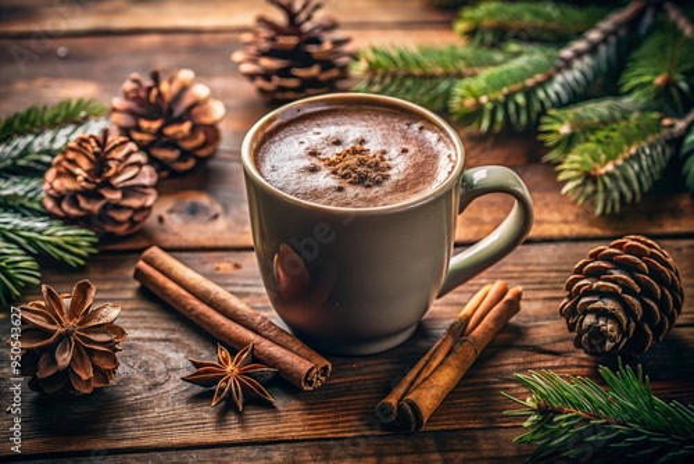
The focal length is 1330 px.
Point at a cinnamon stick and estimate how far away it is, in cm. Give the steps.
Location: (229, 320)
Endpoints: (139, 260), (324, 379)
Apparent size = √((324 - 139)² + (379 - 260)²) = 220 px
Physical size ≈ 8.5 cm
Distance from the camera = focal length × physical size / apparent size = 1330 × 8.5 / 220 = 51.4 cm
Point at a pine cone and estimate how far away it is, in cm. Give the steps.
Location: (622, 297)
Endpoints: (573, 342), (669, 256)
Apparent size = √((669 - 573)² + (342 - 256)²) = 129 px
Physical size ≈ 4.8 cm
Distance from the camera = focal length × physical size / apparent size = 1330 × 4.8 / 129 = 49.5 cm
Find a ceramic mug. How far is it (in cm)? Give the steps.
Location: (369, 243)
Endpoints: (258, 263), (530, 216)
Apparent size = √((530 - 258)² + (263 - 216)²) = 276 px
Physical size ≈ 10.0 cm
Distance from the camera = focal length × physical size / apparent size = 1330 × 10.0 / 276 = 48.2 cm
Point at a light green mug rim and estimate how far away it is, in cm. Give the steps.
Location: (353, 100)
Endpoints: (242, 145), (464, 153)
Apparent size = √((464 - 242)² + (153 - 145)²) = 222 px
Physical size ≈ 8.4 cm
Distance from the camera = focal length × physical size / apparent size = 1330 × 8.4 / 222 = 50.3 cm
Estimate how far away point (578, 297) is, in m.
0.502
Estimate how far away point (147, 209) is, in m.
0.563
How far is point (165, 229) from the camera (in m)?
0.573
